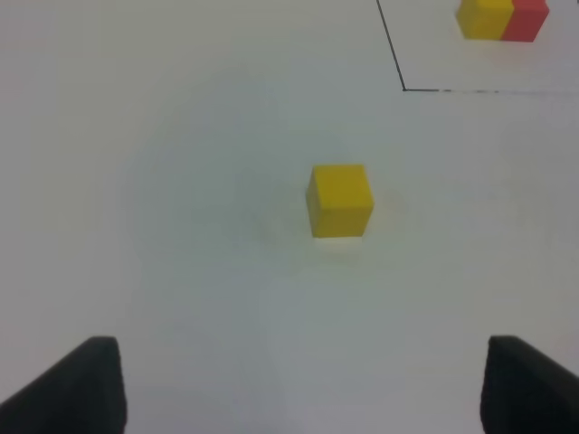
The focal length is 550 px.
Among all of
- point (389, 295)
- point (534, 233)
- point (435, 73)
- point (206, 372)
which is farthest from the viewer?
point (435, 73)

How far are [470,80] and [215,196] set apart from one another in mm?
279

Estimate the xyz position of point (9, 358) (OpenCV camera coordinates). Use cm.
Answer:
(-16.6, 8.1, 32.4)

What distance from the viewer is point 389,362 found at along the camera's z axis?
348 millimetres

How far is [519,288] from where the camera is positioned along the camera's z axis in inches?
15.41

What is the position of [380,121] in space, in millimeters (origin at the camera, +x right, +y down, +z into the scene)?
(75, -86, 480)

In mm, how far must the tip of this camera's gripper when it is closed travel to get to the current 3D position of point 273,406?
215

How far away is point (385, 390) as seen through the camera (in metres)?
0.34

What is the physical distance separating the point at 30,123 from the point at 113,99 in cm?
6.8

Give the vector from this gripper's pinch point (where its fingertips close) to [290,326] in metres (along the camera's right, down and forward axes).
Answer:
(-0.006, 0.039, 0.231)

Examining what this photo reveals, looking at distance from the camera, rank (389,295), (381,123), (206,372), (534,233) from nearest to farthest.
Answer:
1. (206,372)
2. (389,295)
3. (534,233)
4. (381,123)

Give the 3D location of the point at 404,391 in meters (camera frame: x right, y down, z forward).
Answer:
(0.067, 0.104, 0.338)

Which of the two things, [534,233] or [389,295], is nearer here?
[389,295]

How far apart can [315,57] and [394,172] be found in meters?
0.15

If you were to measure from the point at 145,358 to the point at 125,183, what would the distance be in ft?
0.46

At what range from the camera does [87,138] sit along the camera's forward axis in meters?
0.43

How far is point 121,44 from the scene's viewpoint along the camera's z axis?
0.51 metres

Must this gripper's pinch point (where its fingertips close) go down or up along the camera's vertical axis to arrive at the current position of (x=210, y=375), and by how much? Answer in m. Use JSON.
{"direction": "down", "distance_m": 0.063}

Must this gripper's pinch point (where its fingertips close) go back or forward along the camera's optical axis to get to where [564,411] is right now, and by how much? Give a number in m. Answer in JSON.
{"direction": "back", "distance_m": 0.032}

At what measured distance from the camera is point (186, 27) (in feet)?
1.74

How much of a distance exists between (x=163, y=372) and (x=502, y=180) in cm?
30.4

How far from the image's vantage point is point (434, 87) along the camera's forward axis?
0.52 metres

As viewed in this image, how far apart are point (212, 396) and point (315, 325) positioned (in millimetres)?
78

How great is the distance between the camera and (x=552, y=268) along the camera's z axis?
1.328 ft

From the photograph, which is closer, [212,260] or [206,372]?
[206,372]

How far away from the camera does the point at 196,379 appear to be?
1.076ft

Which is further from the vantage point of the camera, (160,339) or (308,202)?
(308,202)
